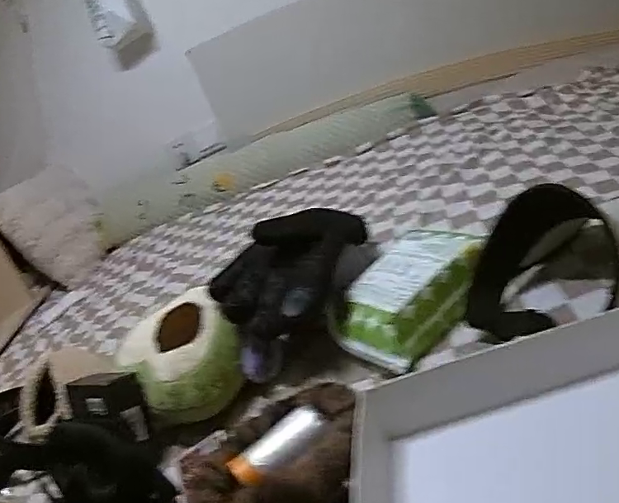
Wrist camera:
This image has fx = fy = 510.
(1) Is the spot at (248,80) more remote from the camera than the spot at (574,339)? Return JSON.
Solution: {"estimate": true}
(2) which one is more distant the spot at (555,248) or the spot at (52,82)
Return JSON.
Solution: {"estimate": "spot at (52,82)"}
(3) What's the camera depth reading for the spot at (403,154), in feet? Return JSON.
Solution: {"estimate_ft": 3.3}
